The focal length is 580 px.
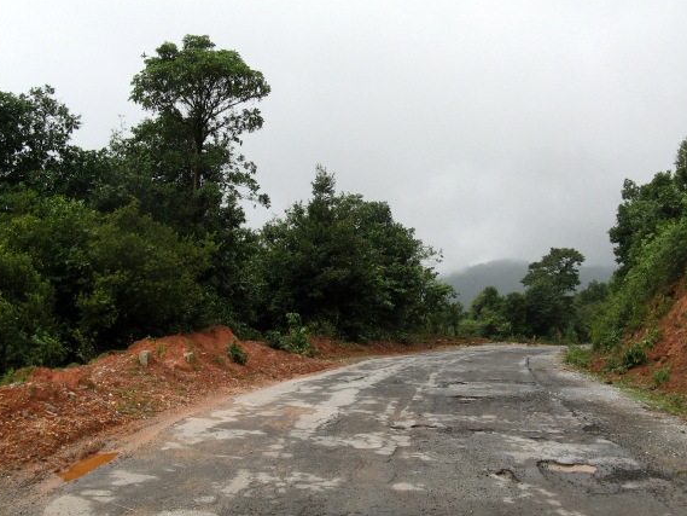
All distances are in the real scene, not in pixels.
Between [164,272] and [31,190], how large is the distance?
8214 mm

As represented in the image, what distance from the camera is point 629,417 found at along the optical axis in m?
8.89

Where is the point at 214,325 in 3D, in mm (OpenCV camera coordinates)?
(-4161, 2186, 19260)

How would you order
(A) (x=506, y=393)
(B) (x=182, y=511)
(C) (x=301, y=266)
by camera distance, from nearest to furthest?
(B) (x=182, y=511) → (A) (x=506, y=393) → (C) (x=301, y=266)

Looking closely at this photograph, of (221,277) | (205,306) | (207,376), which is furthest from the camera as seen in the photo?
(221,277)

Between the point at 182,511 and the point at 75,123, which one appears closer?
the point at 182,511

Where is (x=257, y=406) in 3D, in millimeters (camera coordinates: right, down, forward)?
(-1381, 2417, 9653)

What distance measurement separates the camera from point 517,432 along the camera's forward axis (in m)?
7.68

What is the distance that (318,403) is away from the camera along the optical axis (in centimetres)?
1011

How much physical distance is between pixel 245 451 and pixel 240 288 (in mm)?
18351

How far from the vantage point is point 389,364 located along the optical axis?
781 inches

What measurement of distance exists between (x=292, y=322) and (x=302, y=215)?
6.29 m

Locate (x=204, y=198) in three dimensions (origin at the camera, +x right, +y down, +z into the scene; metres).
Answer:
(-5.18, -2.23, 22.18)

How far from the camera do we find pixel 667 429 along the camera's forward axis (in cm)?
786

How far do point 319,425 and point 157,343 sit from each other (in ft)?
26.9

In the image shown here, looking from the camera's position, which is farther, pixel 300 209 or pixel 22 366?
pixel 300 209

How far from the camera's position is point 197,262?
18.4 metres

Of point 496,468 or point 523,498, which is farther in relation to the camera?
point 496,468

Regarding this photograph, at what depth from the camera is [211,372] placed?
14321 mm

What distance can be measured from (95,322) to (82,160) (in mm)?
11411

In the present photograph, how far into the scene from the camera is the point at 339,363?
2134 centimetres

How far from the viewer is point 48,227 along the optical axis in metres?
17.0

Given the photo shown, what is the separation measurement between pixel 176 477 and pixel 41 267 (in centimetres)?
1250
